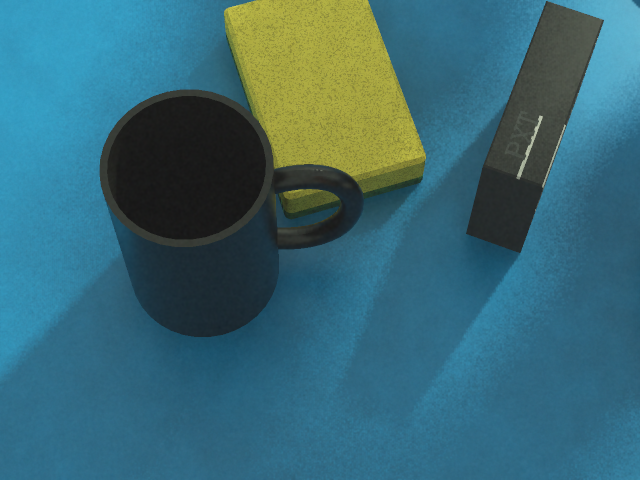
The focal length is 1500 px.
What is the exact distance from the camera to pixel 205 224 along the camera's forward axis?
677mm

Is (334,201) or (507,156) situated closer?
(507,156)

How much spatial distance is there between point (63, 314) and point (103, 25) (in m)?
0.148

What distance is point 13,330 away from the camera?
2.171 ft

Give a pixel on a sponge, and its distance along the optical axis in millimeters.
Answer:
(325,94), 679 millimeters

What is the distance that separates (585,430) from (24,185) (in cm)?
27.6

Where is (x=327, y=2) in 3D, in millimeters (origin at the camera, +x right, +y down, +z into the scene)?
(3, -111, 697)

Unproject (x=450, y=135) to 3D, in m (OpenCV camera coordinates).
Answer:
(0.061, -0.049, 0.699)

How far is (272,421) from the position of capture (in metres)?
0.646

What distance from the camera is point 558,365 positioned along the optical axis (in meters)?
0.657

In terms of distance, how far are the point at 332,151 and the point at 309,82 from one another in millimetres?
36

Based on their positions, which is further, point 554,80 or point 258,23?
point 258,23

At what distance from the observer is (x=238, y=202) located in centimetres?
67.3

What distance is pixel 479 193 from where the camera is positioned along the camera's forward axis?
63.7cm

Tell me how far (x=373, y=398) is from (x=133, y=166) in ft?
0.476

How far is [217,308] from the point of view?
2.064 ft

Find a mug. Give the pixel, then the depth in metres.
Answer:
(202, 191), 0.672 metres

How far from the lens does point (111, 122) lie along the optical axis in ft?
2.300
